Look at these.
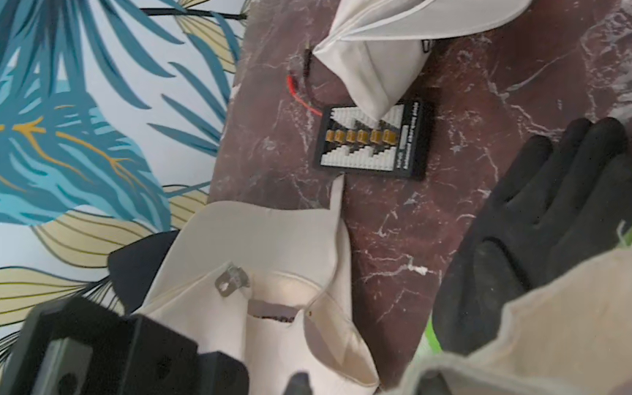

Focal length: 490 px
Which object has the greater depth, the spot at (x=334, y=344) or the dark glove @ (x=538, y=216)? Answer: the spot at (x=334, y=344)
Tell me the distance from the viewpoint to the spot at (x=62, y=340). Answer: Maybe 13.9 centimetres.
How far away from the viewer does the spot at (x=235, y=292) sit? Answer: The spot at (x=235, y=292) sits about 44.4 centimetres away.
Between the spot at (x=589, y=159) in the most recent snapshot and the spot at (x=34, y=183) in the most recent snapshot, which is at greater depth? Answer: The spot at (x=34, y=183) in the most recent snapshot is more distant.
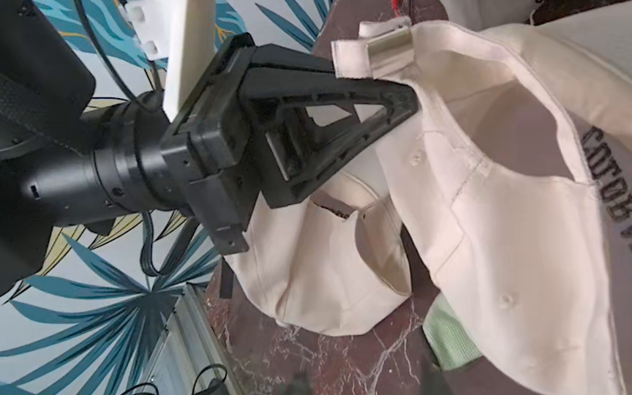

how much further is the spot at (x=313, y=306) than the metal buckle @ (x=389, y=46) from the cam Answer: The gap is 28.9 centimetres.
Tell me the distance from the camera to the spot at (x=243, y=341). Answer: I'd estimate 67.4 centimetres.
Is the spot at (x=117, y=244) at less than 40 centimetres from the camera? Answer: no
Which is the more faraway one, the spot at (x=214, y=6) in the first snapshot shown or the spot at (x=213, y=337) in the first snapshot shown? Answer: Looks like the spot at (x=214, y=6) in the first snapshot shown.
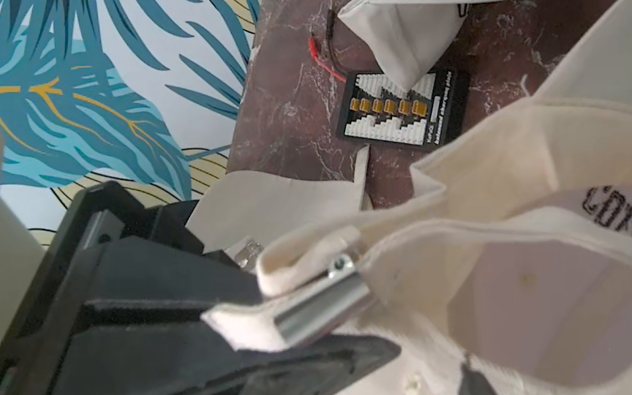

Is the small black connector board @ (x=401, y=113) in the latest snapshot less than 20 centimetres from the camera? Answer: no
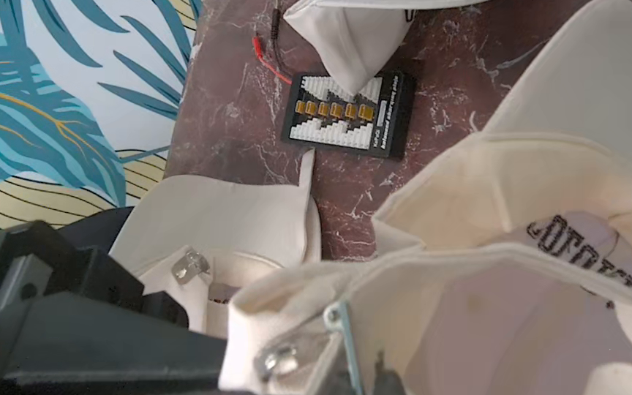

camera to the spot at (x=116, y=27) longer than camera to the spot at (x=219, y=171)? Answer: yes
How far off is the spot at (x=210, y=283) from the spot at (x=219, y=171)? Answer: ~20.6 centimetres
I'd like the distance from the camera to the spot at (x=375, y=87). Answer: 40.4 centimetres or so.
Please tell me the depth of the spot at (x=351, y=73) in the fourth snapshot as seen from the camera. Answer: It's roughly 37.4 centimetres from the lens.
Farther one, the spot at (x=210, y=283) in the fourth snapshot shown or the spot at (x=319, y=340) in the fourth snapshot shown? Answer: The spot at (x=210, y=283) in the fourth snapshot shown, by depth.
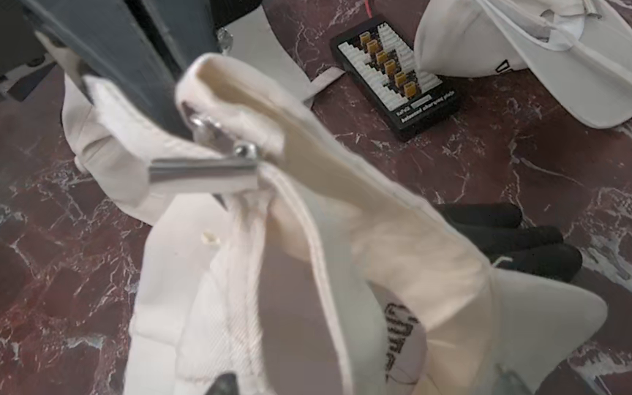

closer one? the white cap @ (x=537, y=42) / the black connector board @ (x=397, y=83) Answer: Going with the white cap.
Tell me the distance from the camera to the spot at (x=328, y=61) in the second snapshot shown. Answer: Maybe 23.6 centimetres.
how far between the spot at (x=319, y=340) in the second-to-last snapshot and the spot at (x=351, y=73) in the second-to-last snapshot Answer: About 28.9 centimetres, straight-line.
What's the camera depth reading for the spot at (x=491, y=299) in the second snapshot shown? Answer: Close to 20.5 centimetres.
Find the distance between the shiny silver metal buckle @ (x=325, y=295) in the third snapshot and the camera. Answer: Close to 11.7 centimetres.
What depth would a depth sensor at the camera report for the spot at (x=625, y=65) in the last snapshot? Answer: That's 40.9 centimetres.
